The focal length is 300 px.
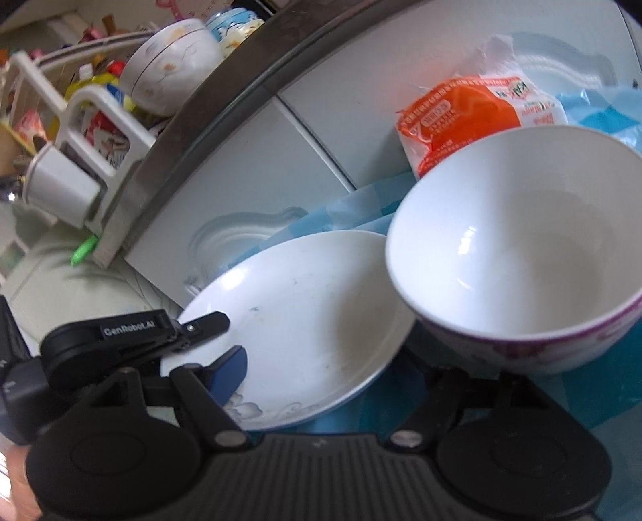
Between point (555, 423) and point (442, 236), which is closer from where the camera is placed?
point (555, 423)

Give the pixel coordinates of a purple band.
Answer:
(535, 348)

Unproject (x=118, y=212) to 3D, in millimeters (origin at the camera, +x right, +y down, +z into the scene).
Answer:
(-273, -93, 333)

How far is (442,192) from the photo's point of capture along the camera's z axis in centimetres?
13.7

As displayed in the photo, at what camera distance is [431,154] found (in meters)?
0.18

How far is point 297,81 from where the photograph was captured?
220 mm

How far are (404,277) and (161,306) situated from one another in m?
0.55

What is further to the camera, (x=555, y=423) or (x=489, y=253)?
(x=489, y=253)

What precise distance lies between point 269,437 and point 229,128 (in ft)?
0.93

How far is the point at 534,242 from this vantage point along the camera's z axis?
0.403ft

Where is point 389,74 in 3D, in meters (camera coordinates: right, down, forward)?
(0.059, -0.174, 0.204)

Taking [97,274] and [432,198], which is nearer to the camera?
[432,198]

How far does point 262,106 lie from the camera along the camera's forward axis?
24.1cm

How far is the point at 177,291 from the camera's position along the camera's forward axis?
0.47 m

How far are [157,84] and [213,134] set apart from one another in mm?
87

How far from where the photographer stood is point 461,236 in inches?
5.35

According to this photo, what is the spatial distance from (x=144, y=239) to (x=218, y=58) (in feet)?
0.91

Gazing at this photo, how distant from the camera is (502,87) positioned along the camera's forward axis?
0.14 meters
